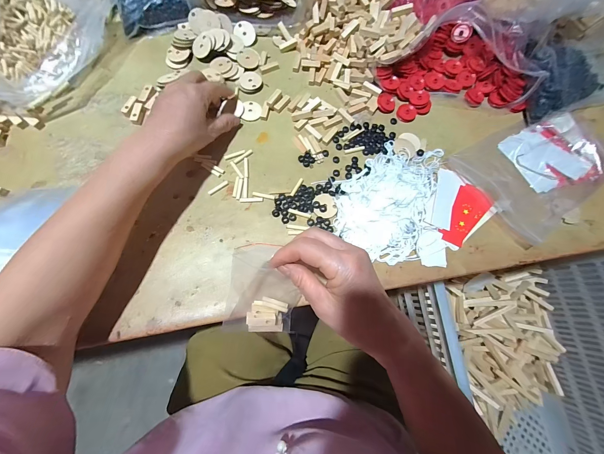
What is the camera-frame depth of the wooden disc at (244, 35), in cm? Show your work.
Edges: (245, 20), (245, 46)
Physical size parallel to the image plane ≈ 4.2 cm
Size in the image = 46 - 20 = 26 px
Focal length ≈ 260 px
Depth = focal length × physical size / size in the image = 260 × 4.2 / 26 = 42.0 cm
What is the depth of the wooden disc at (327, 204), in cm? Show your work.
Edges: (325, 193), (325, 218)
Physical size parallel to the image plane ≈ 3.3 cm
Size in the image = 218 - 193 = 25 px
Depth = focal length × physical size / size in the image = 260 × 3.3 / 25 = 34.3 cm
